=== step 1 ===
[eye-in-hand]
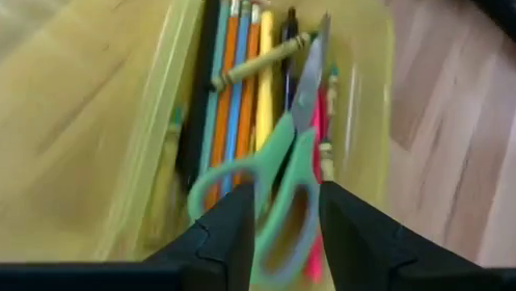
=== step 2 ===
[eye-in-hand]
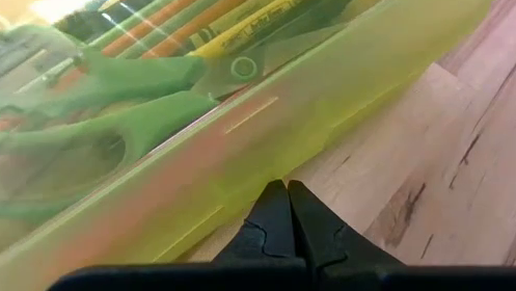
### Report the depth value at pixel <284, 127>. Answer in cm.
About 12.1 cm from the camera.

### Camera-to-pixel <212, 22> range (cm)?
Pixel <212, 22> sits about 15.8 cm away.

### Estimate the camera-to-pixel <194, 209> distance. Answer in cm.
11.5 cm or so.

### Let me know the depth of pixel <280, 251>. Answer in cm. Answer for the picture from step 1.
Somewhere near 20.6 cm.

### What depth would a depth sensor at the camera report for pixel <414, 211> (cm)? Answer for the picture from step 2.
Depth: 14.0 cm.

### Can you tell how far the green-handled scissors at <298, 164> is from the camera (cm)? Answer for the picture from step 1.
Its depth is about 20.4 cm.

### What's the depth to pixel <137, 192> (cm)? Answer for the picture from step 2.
10.3 cm.

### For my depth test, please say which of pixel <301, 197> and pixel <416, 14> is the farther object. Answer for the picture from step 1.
Pixel <416, 14> lies farther out.

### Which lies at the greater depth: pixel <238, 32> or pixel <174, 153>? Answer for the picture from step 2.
Pixel <238, 32> is further.

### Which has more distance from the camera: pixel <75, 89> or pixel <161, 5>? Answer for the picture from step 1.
Pixel <161, 5>, I'd say.

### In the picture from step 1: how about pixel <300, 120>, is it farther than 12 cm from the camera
Yes

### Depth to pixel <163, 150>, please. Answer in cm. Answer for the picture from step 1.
That's 19.3 cm.

